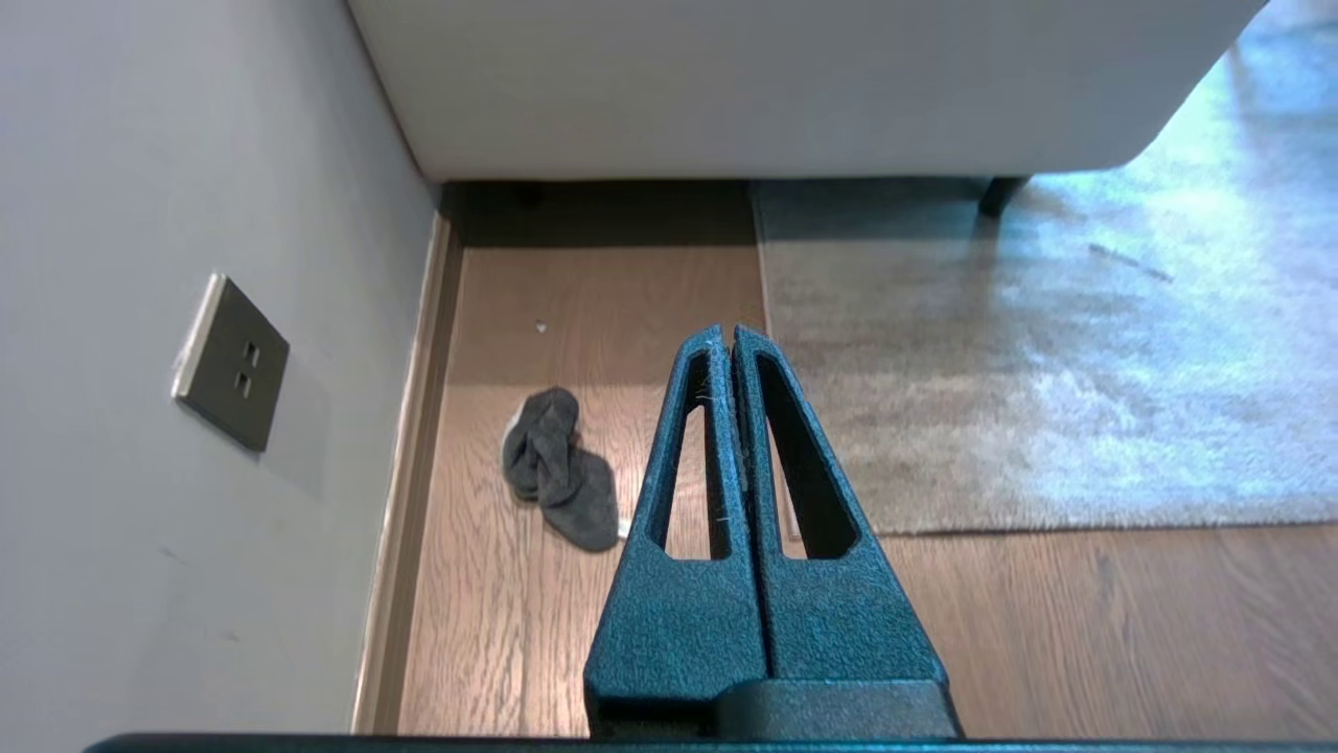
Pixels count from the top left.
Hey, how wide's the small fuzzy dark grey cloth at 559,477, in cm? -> 10.1 cm.
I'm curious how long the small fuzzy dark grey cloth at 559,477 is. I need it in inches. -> 6.9 in.
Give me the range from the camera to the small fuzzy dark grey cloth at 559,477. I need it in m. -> 0.706 m.
